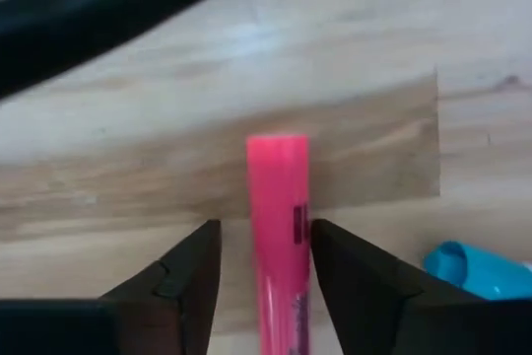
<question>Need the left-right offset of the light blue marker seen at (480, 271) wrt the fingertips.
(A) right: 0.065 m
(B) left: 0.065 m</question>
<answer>A</answer>
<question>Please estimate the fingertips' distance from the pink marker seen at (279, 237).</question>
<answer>0.007 m</answer>
